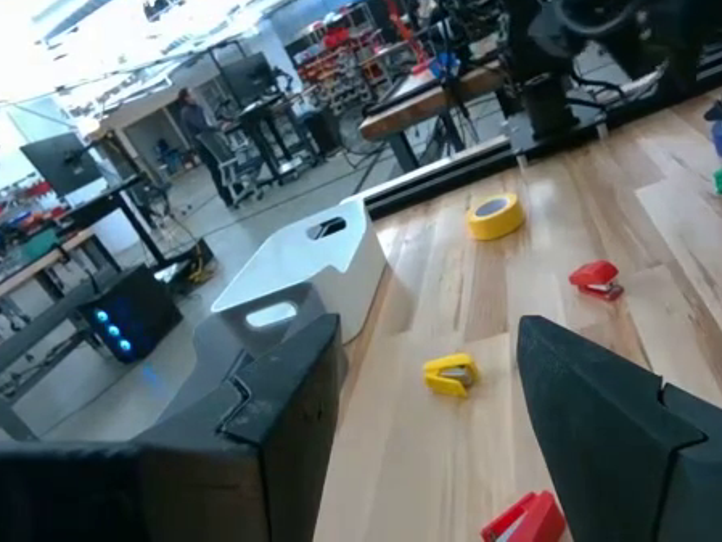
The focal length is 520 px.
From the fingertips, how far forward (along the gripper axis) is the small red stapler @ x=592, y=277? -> Around 27.7 cm forward.
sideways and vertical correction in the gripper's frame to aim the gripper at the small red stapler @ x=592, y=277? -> Move 14.4 cm right and 9.6 cm down.
